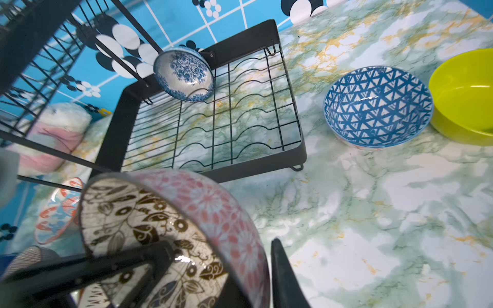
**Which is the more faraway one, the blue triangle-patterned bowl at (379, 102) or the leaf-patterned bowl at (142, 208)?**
The blue triangle-patterned bowl

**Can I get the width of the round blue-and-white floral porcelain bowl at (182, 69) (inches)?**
4.6 inches

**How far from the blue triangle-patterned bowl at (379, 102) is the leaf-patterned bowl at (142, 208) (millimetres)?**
313 millimetres

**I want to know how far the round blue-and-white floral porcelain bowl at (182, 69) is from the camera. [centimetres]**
37.4 centimetres

